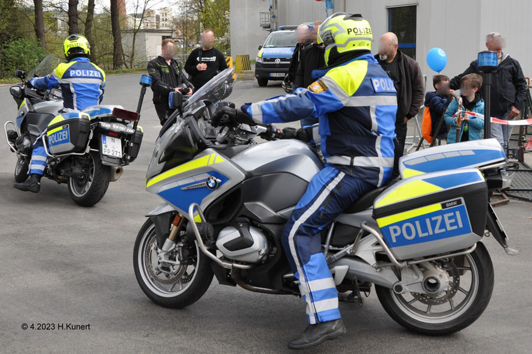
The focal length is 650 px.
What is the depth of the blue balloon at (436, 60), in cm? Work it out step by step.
Endpoints: (436, 47), (436, 72)
Physical span: about 34.4 cm
Apparent span = 72 - 47 = 25 px
Depth = focal length * physical span / apparent span = 650 * 34.4 / 25 = 894.4 cm
